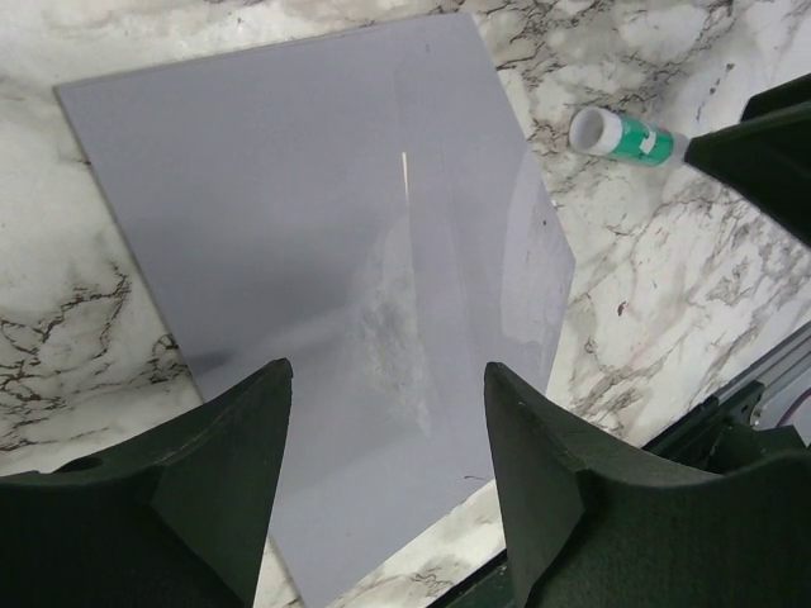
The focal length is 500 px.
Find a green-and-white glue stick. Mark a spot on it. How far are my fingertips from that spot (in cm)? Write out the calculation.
Where the fingertips would meet: at (387, 373), depth: about 14.9 cm
Green-and-white glue stick: at (601, 132), depth: about 21.5 cm
Ahead = object depth - fingertip depth = 21.5 - 14.9 = 6.6 cm
Right of the fingertips: about 9.0 cm
Down from the fingertips: about -9.6 cm
Straight-line distance = sqrt(ahead^2 + right^2 + down^2) = sqrt(6.6^2 + 9.0^2 + (-9.6)^2) = 14.7 cm
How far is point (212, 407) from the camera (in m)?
0.10
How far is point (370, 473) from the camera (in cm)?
21.6
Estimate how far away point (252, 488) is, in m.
0.11
